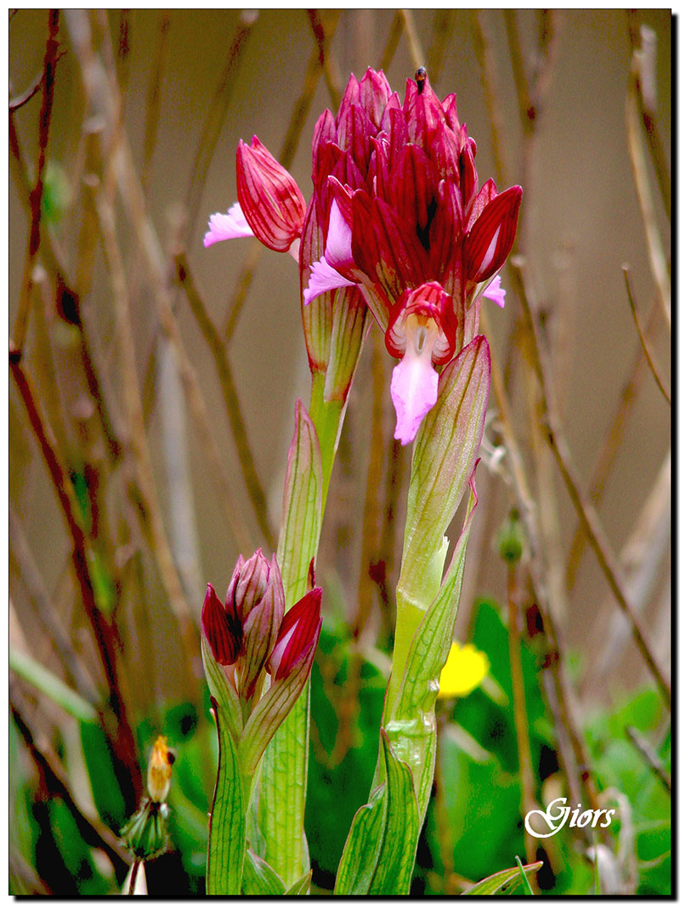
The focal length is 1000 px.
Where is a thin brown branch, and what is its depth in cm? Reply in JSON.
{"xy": [140, 439], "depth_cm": 18.3}
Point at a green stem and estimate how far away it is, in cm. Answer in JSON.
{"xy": [297, 723], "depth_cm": 13.2}
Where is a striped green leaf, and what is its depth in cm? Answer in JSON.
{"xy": [226, 818], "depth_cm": 12.5}
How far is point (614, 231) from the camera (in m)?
0.27
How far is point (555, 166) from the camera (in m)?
0.26
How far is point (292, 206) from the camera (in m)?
0.13
